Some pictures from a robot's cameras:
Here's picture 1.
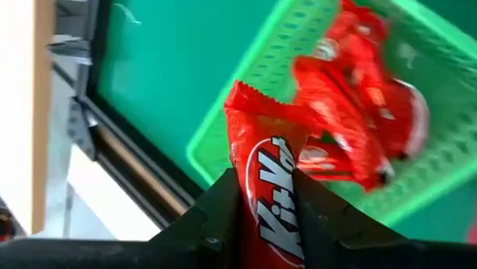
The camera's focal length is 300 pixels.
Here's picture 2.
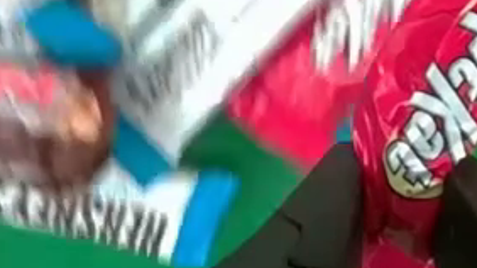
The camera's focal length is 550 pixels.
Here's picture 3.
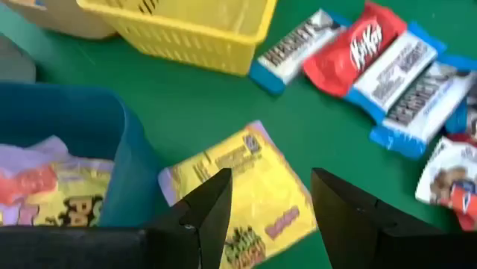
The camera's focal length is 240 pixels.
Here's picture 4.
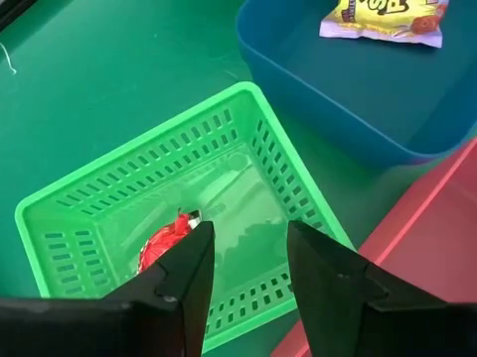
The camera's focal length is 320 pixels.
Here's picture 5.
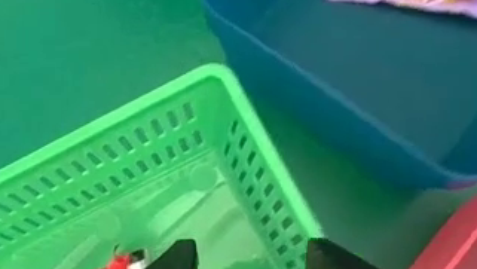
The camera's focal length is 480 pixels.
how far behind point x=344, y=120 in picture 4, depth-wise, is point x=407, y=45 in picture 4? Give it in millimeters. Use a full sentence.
The difference in camera distance, point x=407, y=45 in picture 4 minus point x=344, y=120 in picture 4, is 64 mm.
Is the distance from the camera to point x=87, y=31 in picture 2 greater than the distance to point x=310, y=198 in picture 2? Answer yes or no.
yes
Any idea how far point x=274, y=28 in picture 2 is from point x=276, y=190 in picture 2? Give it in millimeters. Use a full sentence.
The estimated distance from point x=276, y=190 in picture 2 to point x=274, y=28 in picture 2 is 55 mm.
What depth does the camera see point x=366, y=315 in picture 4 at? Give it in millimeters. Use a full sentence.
The camera's distance to point x=366, y=315 in picture 4 comes out to 59 mm.
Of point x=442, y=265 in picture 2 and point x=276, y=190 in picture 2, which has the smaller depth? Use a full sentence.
In the depth comparison of point x=442, y=265 in picture 2 and point x=276, y=190 in picture 2, the closer one is point x=442, y=265 in picture 2.
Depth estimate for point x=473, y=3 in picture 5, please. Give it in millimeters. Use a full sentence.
Looking through the camera, point x=473, y=3 in picture 5 is about 242 mm away.
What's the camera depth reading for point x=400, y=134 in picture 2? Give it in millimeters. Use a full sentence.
Looking through the camera, point x=400, y=134 in picture 2 is about 86 mm away.
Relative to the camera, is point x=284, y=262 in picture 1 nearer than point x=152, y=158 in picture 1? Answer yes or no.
yes
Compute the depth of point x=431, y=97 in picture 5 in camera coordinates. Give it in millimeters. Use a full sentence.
The estimated depth of point x=431, y=97 in picture 5 from the camera is 236 mm.
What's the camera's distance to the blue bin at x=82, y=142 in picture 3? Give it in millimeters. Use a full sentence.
The camera is separated from the blue bin at x=82, y=142 in picture 3 by 148 mm.
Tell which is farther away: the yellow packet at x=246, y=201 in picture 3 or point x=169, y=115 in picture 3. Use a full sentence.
Comparing the yellow packet at x=246, y=201 in picture 3 with point x=169, y=115 in picture 3, the object at greater depth is point x=169, y=115 in picture 3.
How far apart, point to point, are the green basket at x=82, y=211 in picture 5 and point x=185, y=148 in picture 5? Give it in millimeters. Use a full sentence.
A straight line from the green basket at x=82, y=211 in picture 5 to point x=185, y=148 in picture 5 would be 56 mm long.
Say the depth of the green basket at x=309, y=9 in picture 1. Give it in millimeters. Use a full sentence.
The scene depth at the green basket at x=309, y=9 in picture 1 is 158 mm.
